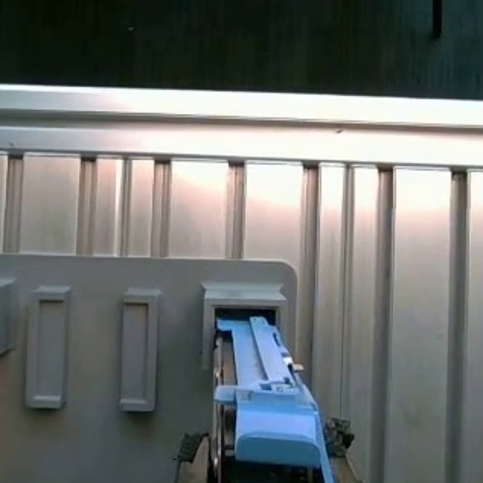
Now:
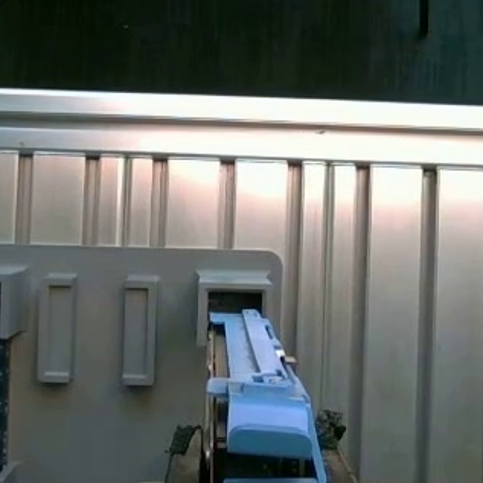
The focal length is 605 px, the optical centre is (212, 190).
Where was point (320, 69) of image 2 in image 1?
[330, 71]
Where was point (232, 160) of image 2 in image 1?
[241, 162]
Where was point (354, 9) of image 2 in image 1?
[364, 10]
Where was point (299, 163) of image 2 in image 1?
[315, 165]
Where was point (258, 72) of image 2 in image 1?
[266, 75]
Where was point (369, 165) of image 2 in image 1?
[392, 167]
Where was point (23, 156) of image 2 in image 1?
[13, 157]
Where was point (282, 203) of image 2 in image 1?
[297, 209]
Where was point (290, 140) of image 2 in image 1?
[305, 140]
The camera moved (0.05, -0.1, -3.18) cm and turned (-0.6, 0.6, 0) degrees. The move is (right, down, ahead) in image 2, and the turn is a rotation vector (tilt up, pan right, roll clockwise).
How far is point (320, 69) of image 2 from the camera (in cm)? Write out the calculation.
Same point in image 1: (330, 71)
Lens distortion: small
Without the rotation = (330, 71) rotated by (0.6, -0.6, 0) degrees = (324, 65)
Disparity in x = 324 - 320 = 4 px, too small to triangulate
Estimated depth ≈ 115.7 cm
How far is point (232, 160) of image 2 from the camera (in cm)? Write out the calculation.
Same point in image 1: (241, 162)
Lens distortion: small
Without the rotation = (241, 162) rotated by (0.6, -0.6, 0) degrees = (235, 156)
Disparity in y = 156 - 160 = -4 px, too small to triangulate
Estimated depth ≈ 35.5 cm
